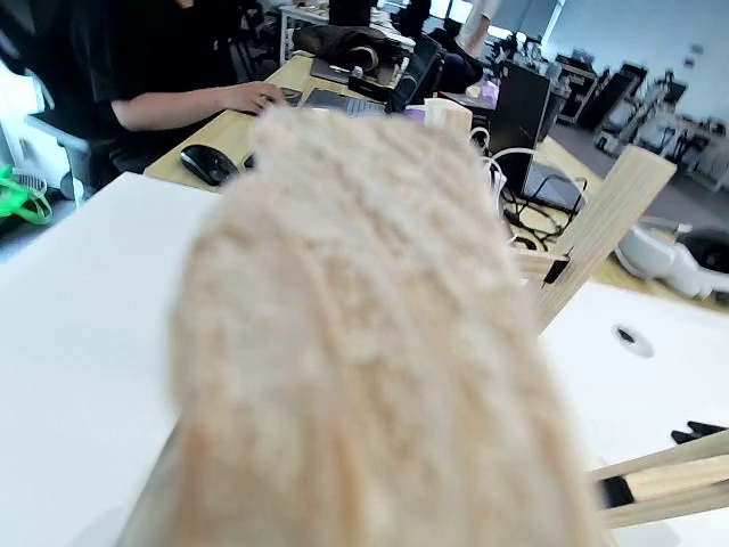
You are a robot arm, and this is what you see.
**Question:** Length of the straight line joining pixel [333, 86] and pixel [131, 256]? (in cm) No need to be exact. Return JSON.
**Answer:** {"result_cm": 112}

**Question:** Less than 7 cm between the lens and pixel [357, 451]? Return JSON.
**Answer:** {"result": false}

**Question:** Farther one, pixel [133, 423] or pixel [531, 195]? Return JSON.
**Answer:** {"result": "pixel [531, 195]"}

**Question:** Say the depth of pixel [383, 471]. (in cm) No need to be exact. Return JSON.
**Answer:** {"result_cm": 10}

